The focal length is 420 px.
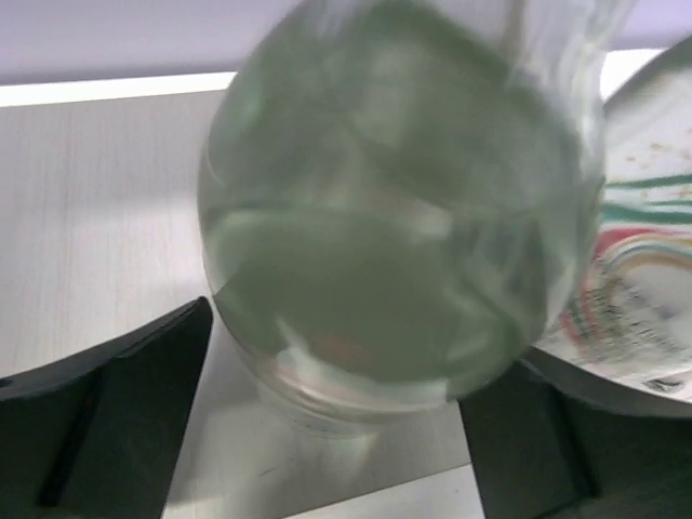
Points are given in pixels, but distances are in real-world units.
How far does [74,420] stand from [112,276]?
10.0 cm

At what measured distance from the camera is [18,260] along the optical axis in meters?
0.162

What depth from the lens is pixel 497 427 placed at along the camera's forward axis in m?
0.100

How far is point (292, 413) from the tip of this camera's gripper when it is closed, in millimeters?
39

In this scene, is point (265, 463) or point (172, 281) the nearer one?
point (265, 463)

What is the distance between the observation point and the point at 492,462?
10.3 cm

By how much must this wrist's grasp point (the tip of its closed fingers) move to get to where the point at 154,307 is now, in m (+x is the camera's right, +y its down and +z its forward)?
(-0.067, 0.000, 0.012)

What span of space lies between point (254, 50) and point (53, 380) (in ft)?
0.867

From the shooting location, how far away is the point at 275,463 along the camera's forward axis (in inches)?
5.66

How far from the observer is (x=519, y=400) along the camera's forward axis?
3.47 inches

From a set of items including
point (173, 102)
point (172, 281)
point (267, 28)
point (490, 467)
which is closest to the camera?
point (490, 467)

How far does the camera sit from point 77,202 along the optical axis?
17.5 centimetres

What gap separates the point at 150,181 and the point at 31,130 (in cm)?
6.0

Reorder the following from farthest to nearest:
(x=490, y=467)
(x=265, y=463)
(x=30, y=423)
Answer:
(x=265, y=463) → (x=490, y=467) → (x=30, y=423)

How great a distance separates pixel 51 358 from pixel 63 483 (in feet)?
0.304

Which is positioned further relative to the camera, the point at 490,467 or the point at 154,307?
the point at 154,307

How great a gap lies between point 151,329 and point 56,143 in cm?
12.7

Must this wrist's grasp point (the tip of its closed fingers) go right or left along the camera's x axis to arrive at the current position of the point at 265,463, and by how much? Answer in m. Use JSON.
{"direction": "left", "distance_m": 0.021}

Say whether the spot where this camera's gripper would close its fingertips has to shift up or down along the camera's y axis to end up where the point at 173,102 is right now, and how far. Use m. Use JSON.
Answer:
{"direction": "up", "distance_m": 0.095}

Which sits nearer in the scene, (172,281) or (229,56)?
(172,281)

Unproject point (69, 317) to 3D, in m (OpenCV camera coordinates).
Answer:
(-0.102, 0.020, 0.156)

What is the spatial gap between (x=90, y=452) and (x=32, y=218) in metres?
0.130

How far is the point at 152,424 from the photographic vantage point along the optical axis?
0.351 feet

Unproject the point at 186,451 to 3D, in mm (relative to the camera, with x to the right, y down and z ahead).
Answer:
(-53, 64, 142)

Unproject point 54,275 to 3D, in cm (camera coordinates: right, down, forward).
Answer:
(-11.2, 0.5, 16.1)

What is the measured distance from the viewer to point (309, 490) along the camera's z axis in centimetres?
14.2

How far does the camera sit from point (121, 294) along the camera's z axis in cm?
16.2
